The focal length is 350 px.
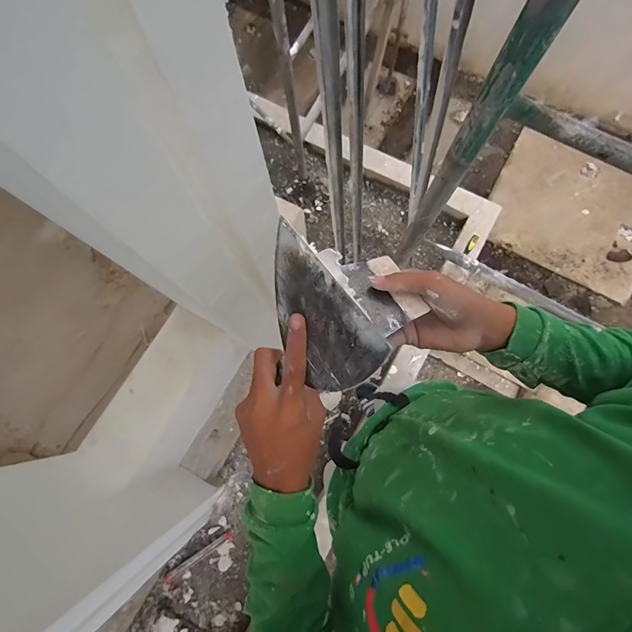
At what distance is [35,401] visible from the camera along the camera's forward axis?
146.1 centimetres

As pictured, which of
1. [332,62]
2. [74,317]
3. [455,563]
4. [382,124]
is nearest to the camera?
[455,563]

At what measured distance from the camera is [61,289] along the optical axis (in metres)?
1.429

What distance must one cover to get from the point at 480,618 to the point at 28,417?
1.805m

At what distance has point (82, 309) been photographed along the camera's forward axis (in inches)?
58.55

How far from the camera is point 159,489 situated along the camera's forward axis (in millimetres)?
1304

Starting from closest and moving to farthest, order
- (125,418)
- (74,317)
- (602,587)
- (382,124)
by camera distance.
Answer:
(602,587) → (125,418) → (74,317) → (382,124)

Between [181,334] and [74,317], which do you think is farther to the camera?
[74,317]

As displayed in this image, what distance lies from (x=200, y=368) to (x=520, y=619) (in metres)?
1.309

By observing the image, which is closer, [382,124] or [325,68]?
[325,68]

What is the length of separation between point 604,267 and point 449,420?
2.425 m

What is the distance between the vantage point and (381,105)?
8.015 feet

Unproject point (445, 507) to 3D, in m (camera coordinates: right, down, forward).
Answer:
(0.108, 0.160, 0.293)

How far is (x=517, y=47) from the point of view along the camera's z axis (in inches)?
13.67

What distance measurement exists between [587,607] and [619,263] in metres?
2.655

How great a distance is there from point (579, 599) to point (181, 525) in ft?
5.029

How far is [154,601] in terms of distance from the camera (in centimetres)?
150.3

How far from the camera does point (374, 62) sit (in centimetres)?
206.4

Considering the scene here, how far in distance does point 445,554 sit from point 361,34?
0.701 metres

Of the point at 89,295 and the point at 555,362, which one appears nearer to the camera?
the point at 555,362

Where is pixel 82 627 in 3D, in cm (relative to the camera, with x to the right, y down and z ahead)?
(-72.9, 97.3, 109.5)

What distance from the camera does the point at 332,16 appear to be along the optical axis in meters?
0.505

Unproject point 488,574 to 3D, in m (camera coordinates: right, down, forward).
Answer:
(0.108, 0.163, 0.220)
